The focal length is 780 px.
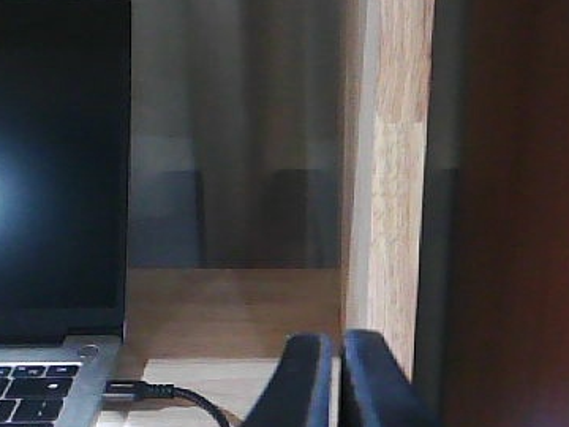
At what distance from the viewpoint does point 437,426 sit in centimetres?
8.7

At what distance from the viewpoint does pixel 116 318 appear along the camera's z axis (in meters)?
0.491

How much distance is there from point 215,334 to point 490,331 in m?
0.248

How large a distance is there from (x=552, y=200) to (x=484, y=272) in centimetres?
17.3

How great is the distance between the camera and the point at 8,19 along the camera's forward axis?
0.502 meters

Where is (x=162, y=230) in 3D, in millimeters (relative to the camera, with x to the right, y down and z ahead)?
(-98, 13, 637)

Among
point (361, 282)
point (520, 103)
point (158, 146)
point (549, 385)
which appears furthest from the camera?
point (158, 146)

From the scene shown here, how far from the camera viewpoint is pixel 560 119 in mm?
466

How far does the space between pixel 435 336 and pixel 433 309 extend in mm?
29

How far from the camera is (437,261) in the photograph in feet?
2.356

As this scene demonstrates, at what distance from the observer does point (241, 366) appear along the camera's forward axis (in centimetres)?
47.9

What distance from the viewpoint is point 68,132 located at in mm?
499

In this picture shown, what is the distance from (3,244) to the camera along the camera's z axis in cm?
49.6

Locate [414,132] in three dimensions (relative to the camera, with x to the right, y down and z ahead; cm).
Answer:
(4.4, -2.7, 26.2)

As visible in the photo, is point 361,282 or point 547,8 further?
point 547,8

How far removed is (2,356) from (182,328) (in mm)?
110

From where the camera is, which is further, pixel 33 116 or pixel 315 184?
pixel 315 184

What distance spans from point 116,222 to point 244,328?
108mm

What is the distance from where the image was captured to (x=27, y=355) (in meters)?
0.471

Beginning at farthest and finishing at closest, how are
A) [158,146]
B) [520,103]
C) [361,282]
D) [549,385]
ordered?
[158,146], [520,103], [549,385], [361,282]

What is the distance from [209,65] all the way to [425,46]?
384 millimetres

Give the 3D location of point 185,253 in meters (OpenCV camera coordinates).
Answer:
(-0.079, 0.033, 0.638)

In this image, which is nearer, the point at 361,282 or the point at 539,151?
the point at 361,282
